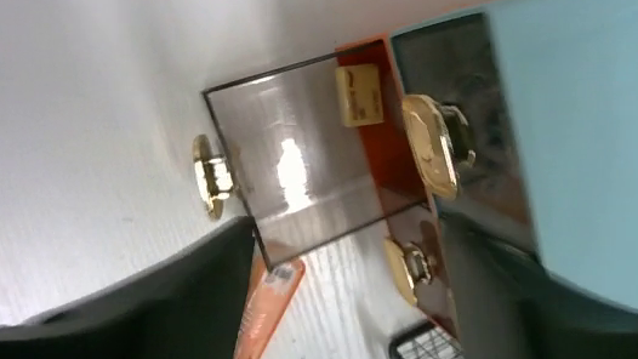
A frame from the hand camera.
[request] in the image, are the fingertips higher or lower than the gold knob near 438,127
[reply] Lower.
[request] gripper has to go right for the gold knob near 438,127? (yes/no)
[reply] Yes.
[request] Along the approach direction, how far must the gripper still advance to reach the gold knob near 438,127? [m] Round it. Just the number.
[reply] 0.03
